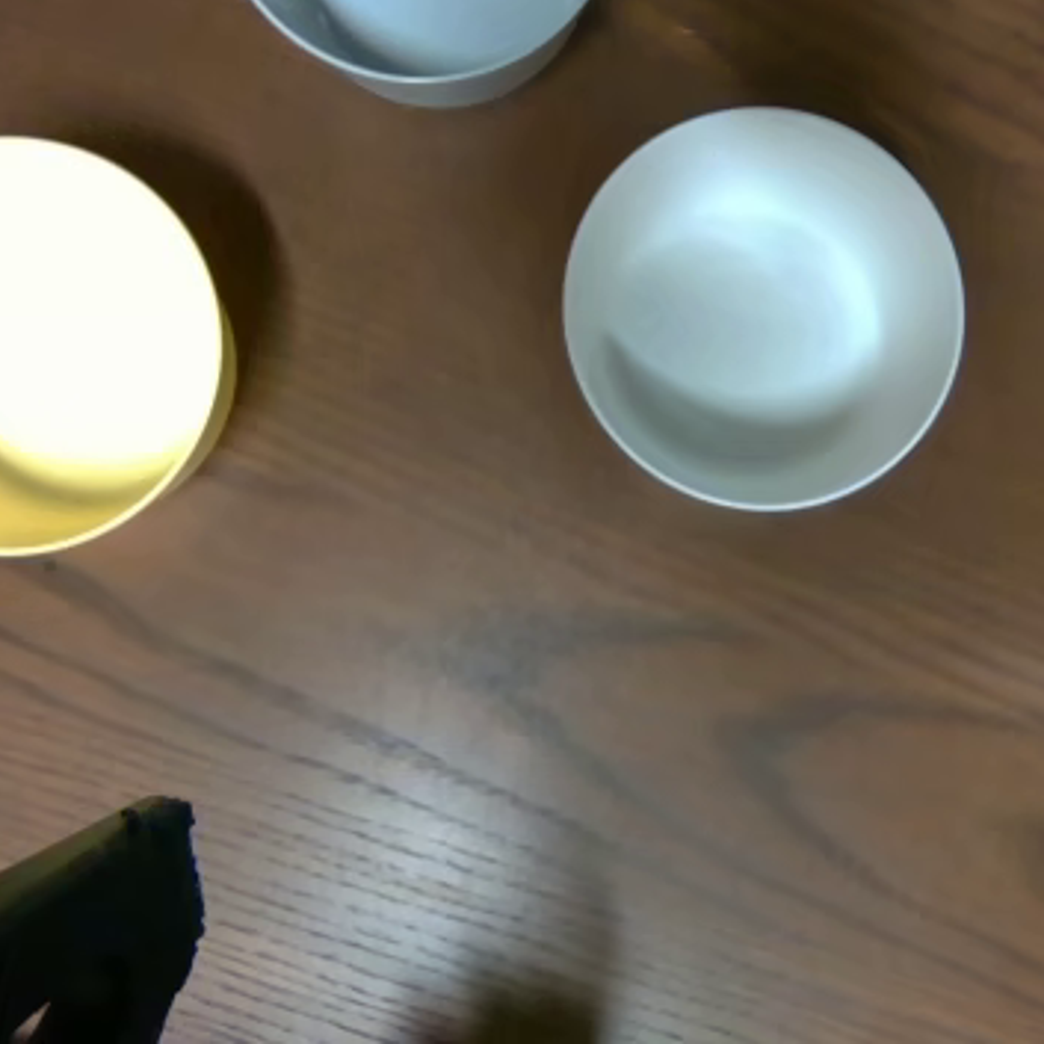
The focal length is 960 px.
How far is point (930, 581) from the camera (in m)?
0.33
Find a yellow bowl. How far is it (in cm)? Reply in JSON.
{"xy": [7, 332], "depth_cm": 31.1}
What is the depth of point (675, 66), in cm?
32.9
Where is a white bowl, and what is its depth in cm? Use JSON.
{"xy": [764, 288], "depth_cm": 32.7}
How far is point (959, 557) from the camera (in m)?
0.33
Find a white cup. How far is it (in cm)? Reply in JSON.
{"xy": [442, 42], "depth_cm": 32.5}
